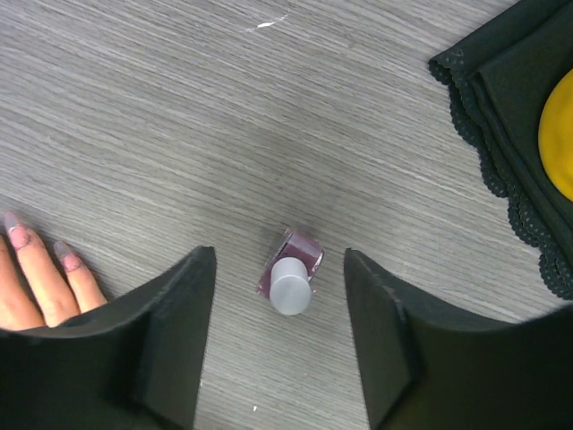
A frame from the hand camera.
gripper tip distance to the nail polish bottle - 1.5 centimeters.
